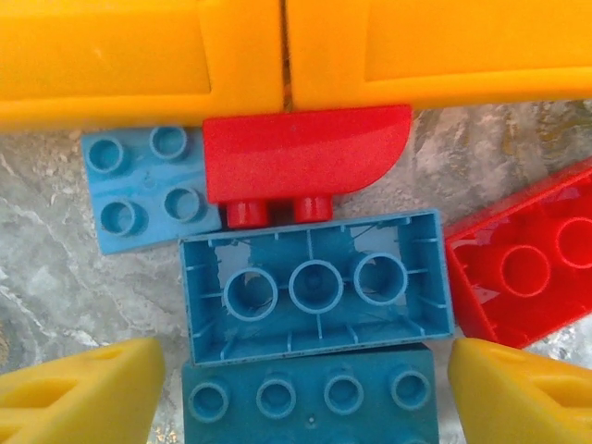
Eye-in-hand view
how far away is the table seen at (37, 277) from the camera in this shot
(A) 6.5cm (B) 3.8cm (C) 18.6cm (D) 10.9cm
(D)
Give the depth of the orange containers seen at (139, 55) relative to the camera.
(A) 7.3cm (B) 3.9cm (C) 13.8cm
(A)
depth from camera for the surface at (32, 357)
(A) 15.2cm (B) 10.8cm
(B)
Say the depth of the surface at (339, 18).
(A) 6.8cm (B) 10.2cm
(A)
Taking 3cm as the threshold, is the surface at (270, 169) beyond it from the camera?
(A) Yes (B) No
(A)
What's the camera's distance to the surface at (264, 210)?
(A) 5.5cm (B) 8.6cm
(B)
